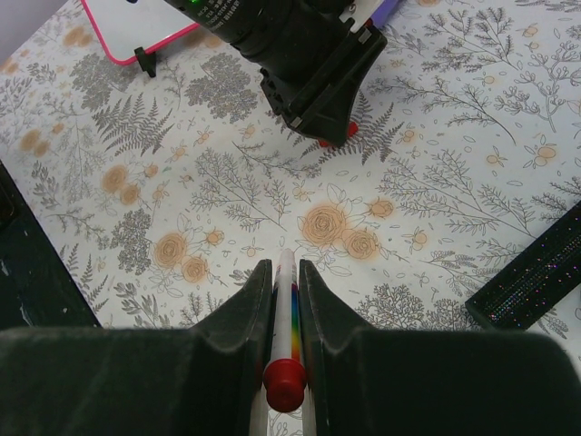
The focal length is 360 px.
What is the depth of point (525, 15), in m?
0.359
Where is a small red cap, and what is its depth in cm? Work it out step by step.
Pixel: (285, 374)
Opposite edges: (284, 359), (284, 412)
Size in the image = 412 − 359 = 53 px
Actual size ≈ 1.2 cm
Distance = focal length × actual size ÷ size in the image = 360 × 1.2 ÷ 53 = 8.2 cm
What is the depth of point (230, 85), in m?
0.455
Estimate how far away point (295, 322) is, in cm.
10.4
